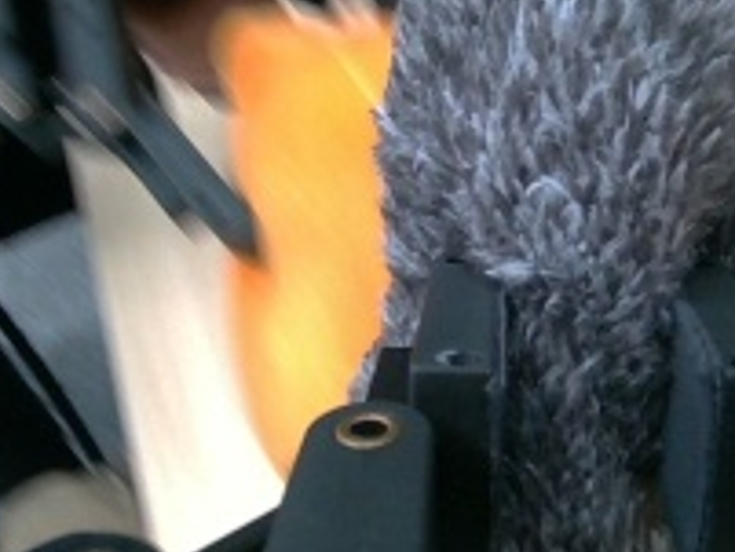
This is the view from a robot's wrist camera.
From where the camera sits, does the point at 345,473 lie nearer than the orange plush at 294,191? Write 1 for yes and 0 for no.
1
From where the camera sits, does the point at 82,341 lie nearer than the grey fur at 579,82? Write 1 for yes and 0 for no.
0
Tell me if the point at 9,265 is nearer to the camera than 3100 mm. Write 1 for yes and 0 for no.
1
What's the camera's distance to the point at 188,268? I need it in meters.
about 0.34 m
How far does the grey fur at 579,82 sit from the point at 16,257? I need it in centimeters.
about 180 cm
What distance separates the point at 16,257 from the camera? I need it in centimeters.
about 173 cm
